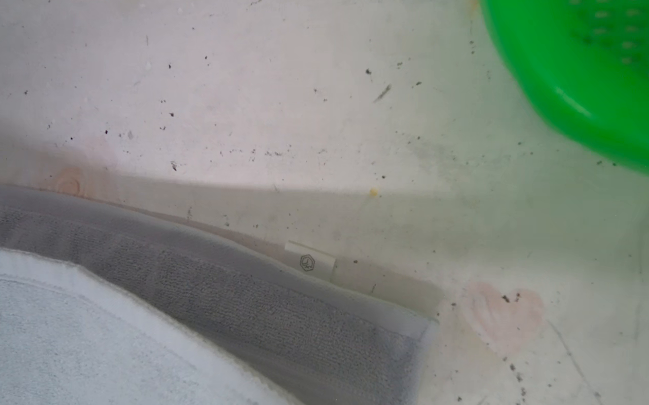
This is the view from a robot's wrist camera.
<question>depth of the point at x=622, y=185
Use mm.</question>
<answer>160 mm.</answer>
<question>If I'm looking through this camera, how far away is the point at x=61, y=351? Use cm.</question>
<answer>16.1 cm.</answer>
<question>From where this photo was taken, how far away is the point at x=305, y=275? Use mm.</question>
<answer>190 mm.</answer>
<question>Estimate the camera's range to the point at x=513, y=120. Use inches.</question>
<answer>6.9 in.</answer>
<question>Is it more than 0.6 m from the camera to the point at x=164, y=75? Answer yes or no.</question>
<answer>No.</answer>
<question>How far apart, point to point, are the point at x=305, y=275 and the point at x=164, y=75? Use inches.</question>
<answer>5.9 in.</answer>
